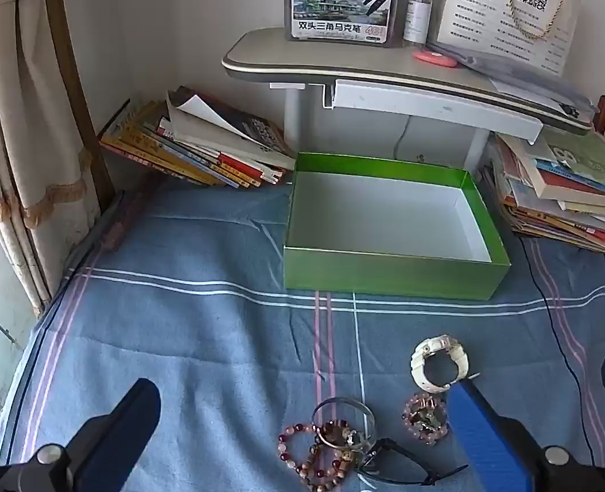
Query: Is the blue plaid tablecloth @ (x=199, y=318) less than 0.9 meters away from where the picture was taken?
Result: yes
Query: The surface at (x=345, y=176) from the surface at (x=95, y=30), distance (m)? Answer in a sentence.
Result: As the crow flies, the surface at (x=345, y=176) to the surface at (x=95, y=30) is 0.481 meters.
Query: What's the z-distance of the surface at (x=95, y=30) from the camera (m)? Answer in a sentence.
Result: The camera depth at the surface at (x=95, y=30) is 0.416 meters.
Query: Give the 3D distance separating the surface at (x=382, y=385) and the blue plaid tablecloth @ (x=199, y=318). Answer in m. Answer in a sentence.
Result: The distance from the surface at (x=382, y=385) to the blue plaid tablecloth @ (x=199, y=318) is 0.222 meters.
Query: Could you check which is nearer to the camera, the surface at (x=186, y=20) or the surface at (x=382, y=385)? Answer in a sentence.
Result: Of the surface at (x=186, y=20) and the surface at (x=382, y=385), the shallower in depth is the surface at (x=382, y=385).
